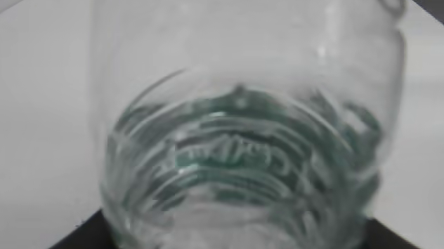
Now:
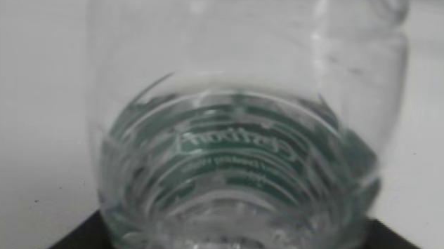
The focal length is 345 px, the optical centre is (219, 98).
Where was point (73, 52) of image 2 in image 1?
[30, 109]
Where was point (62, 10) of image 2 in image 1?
[6, 60]
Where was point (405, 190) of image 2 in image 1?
[404, 195]
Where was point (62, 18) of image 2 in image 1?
[8, 69]
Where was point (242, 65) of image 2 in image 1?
[213, 87]
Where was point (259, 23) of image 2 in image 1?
[218, 36]
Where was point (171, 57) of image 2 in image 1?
[137, 93]
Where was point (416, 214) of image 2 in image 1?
[421, 220]
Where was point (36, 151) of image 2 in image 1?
[16, 243]
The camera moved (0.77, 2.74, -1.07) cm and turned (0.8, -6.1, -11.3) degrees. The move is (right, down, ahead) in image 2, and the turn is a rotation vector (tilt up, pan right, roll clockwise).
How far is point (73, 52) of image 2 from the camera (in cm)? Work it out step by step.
Same point in image 1: (30, 109)
Lens distortion: small
Without the rotation = (30, 109) rotated by (-0.8, 6.1, 11.3) degrees = (76, 81)
Parallax in y = 81 - 52 = 29 px
Pixels from centre = 81 - 98 = -17 px
Depth = (focal length * move down - pixels from centre * move ahead) / parallax = (345 * 2.74 - (-17) * (-1.07)) / 29 = (945.3 - 18.19) / 29 = 927.11 / 29 = 32.0 cm
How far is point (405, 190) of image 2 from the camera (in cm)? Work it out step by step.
Same point in image 1: (404, 195)
Lens distortion: small
Without the rotation = (404, 195) rotated by (-0.8, 6.1, 11.3) degrees = (430, 247)
Parallax in y = 247 - 190 = 57 px
Pixels from centre = 247 - 98 = 149 px
Depth = (focal length * move down - pixels from centre * move ahead) / parallax = (345 * 2.74 - 149 * (-1.07)) / 57 = (945.3 - (-159.43)) / 57 = 1104.73 / 57 = 19.4 cm
